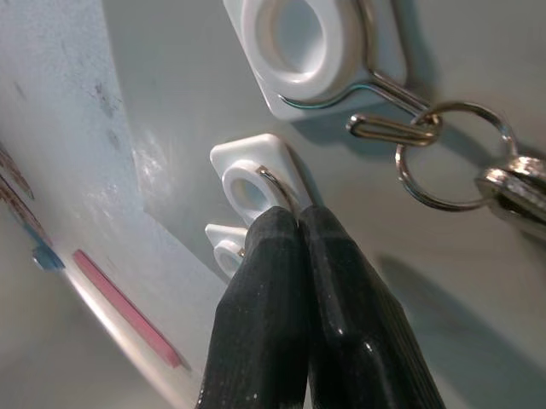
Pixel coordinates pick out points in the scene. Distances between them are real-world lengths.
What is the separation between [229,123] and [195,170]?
0.05m

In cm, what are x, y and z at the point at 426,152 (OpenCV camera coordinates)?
(3.6, -1.1, 8.1)

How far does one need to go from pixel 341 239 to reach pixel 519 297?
0.05 meters

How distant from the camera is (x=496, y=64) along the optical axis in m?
0.07

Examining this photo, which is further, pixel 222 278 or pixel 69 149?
pixel 69 149

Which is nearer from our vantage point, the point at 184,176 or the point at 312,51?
the point at 312,51

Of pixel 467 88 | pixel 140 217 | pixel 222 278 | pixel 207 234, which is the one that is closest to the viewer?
pixel 467 88

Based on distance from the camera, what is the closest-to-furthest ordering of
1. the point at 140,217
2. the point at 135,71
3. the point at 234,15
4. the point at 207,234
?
the point at 234,15, the point at 135,71, the point at 207,234, the point at 140,217

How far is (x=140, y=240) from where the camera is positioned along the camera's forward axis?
32.1cm

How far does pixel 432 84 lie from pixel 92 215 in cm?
40.3

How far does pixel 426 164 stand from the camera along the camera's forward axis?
8.3 centimetres

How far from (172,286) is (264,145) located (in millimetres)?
260

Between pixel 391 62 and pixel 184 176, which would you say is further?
pixel 184 176

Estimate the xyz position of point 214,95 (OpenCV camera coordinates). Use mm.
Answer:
(-21, -38, 123)

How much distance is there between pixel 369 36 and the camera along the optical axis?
0.07m

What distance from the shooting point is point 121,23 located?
141 millimetres

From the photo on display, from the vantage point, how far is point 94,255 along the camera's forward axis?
551 millimetres

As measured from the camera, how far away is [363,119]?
62mm

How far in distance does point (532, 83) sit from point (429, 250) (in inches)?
2.00

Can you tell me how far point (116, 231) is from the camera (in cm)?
36.2

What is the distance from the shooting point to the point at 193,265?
25.7 cm

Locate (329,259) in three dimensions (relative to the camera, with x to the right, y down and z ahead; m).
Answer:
(0.011, 0.012, 0.069)
